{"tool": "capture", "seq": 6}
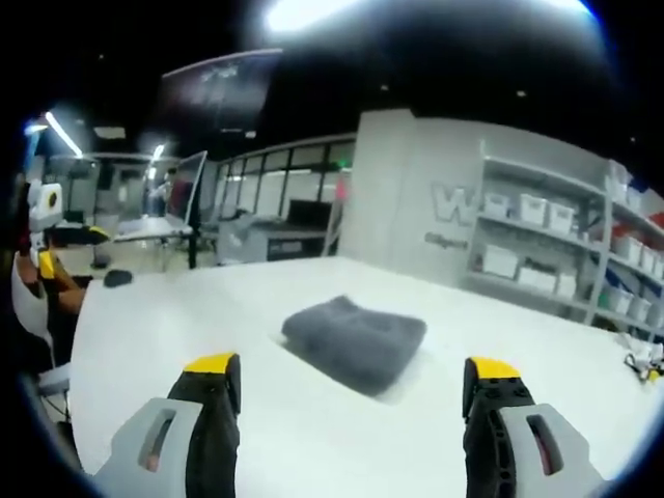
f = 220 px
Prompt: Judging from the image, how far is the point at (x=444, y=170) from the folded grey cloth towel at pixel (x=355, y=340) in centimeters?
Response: About 264.7 cm.

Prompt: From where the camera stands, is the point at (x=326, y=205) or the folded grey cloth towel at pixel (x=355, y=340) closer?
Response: The folded grey cloth towel at pixel (x=355, y=340), I think.

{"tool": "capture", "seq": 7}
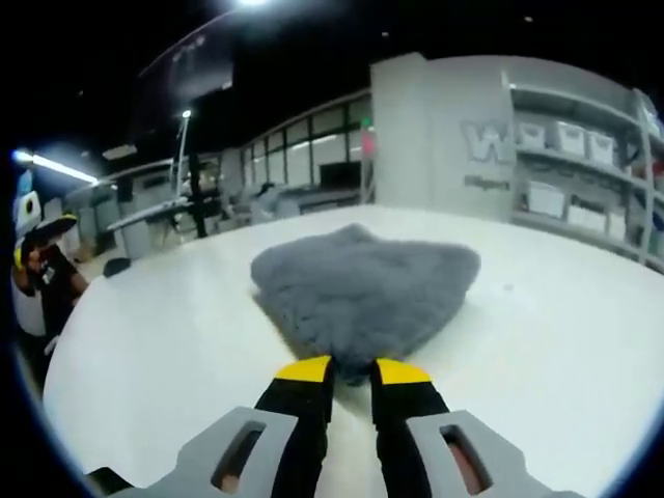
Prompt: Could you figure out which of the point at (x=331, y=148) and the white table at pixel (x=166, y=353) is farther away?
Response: The farther one is the point at (x=331, y=148).

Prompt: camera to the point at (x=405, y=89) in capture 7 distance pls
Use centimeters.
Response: The depth is 195.7 cm.

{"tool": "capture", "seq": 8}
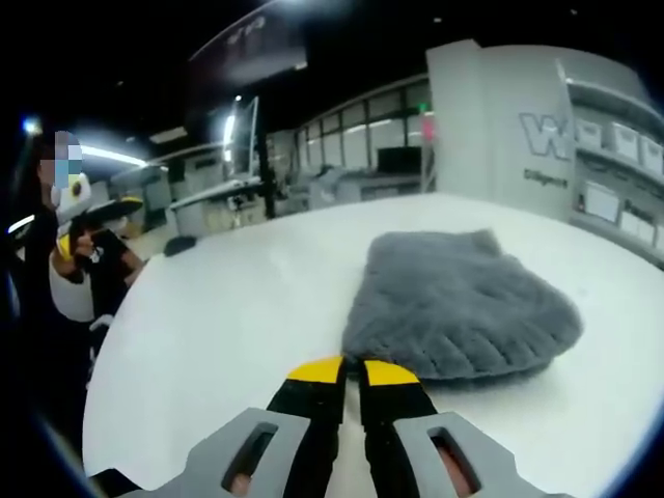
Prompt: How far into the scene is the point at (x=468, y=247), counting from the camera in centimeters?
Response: Maybe 19.7 cm.

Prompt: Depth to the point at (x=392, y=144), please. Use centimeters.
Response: Close to 359.2 cm.

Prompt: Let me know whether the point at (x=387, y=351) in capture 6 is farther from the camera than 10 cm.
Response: yes

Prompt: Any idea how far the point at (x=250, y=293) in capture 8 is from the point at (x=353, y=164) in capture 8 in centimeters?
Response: About 486.2 cm, straight-line.

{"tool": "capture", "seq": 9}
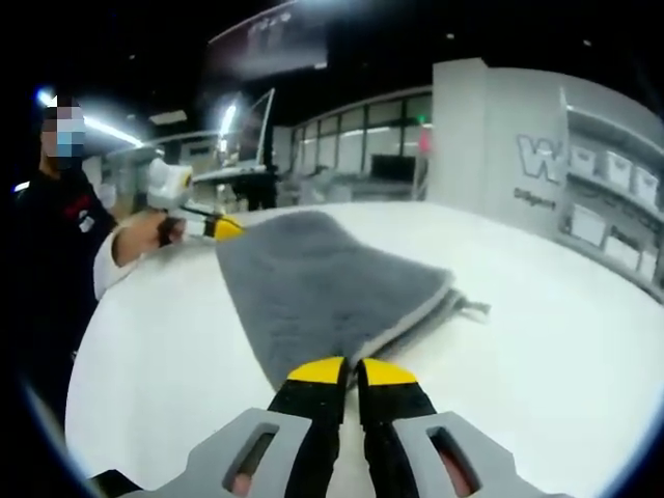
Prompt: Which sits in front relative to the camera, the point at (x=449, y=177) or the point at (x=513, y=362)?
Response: The point at (x=513, y=362) is in front.

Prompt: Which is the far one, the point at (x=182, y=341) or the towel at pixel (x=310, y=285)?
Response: The towel at pixel (x=310, y=285), it's more distant.

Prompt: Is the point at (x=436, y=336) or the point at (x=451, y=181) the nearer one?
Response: Going with the point at (x=436, y=336).

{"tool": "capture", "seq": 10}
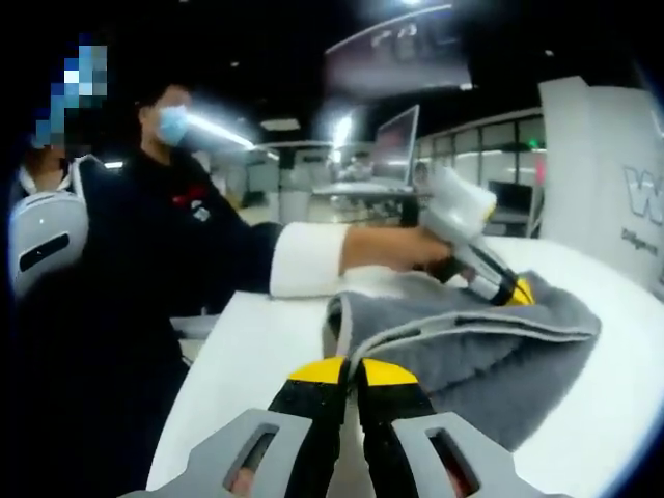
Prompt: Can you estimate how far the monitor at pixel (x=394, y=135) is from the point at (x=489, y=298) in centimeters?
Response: Best guess: 60.5 cm.

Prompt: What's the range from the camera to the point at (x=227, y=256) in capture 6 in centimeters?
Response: The depth is 245.3 cm.

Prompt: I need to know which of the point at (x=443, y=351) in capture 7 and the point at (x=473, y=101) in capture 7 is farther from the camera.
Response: The point at (x=473, y=101) in capture 7 is further away.

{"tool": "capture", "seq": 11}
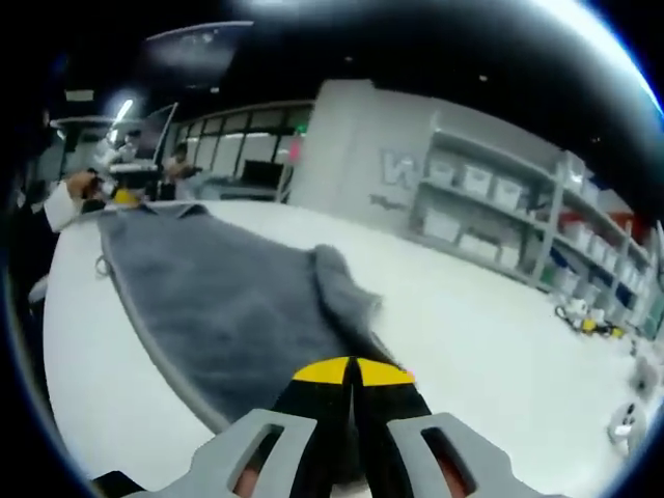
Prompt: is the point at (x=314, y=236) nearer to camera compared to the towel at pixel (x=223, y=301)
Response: no

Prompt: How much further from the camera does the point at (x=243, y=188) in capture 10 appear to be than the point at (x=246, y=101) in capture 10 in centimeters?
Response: Around 131.4 cm, I think.

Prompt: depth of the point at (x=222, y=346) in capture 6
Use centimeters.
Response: It's 28.9 cm away.

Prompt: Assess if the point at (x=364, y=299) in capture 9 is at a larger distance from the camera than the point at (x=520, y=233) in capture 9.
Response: no

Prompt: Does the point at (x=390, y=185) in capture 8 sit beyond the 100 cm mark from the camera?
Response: yes

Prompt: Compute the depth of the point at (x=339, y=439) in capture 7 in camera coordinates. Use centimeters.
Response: Roughly 9.4 cm.

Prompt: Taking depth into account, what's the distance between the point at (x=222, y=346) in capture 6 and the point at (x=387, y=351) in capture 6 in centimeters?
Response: Close to 25.2 cm.

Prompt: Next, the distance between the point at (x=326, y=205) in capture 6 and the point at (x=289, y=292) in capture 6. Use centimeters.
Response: 265.9 cm or so.

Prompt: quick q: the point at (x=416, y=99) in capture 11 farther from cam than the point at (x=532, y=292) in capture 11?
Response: yes

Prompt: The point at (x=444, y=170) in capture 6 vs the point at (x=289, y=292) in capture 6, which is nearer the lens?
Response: The point at (x=289, y=292) in capture 6 is closest.

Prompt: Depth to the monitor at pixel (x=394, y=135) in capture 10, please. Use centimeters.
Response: Maybe 61.8 cm.

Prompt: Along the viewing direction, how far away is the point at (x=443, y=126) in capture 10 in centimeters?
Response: Close to 395.8 cm.

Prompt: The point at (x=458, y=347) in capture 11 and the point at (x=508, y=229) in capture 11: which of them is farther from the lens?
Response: Probably the point at (x=508, y=229) in capture 11.

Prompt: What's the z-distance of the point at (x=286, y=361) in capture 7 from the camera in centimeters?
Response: 15.5 cm.

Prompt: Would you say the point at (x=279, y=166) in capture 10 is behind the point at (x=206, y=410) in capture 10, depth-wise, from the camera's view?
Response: yes

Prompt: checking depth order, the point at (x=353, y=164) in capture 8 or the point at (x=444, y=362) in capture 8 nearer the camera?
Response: The point at (x=444, y=362) in capture 8 sits closer.

